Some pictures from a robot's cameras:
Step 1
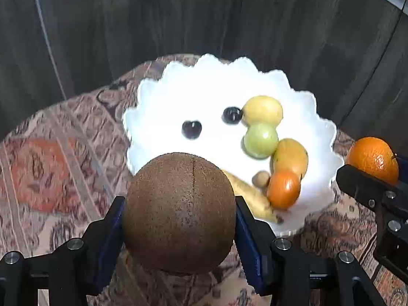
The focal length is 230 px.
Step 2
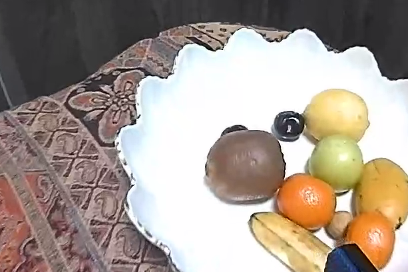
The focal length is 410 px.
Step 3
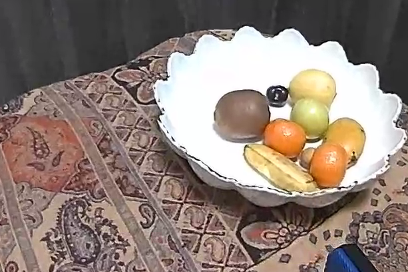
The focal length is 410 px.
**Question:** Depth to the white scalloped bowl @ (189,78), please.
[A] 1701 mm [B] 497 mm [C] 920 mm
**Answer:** [B]

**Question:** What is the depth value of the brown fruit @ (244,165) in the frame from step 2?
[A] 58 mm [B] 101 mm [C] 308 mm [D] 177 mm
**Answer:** [C]

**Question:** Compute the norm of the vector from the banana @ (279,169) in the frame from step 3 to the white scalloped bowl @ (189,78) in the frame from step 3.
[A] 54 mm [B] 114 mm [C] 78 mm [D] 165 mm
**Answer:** [D]

